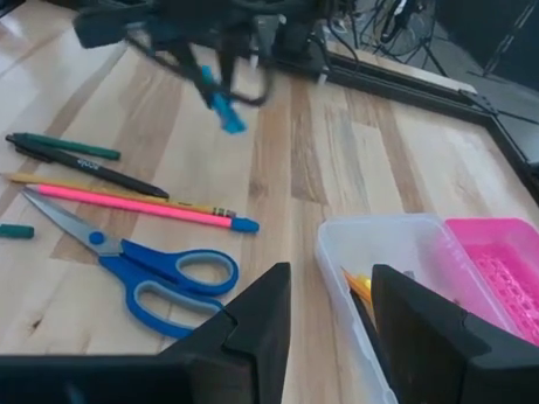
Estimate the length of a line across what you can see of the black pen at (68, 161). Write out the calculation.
Physical size ~ 14.3 cm
Endpoints: (7, 140), (168, 196)
Size in the image = sqrt((168 - 7)**2 + (196 - 140)**2) = 170 px
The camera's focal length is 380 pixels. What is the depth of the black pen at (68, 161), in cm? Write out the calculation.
Depth = focal length * physical size / size in the image = 380 * 14.3 / 170 = 32.0 cm
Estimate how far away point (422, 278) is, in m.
0.351
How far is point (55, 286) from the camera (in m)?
0.252
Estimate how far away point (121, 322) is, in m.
0.248
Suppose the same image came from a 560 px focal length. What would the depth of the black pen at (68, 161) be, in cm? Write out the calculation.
Depth = focal length * physical size / size in the image = 560 * 14.3 / 170 = 47.1 cm
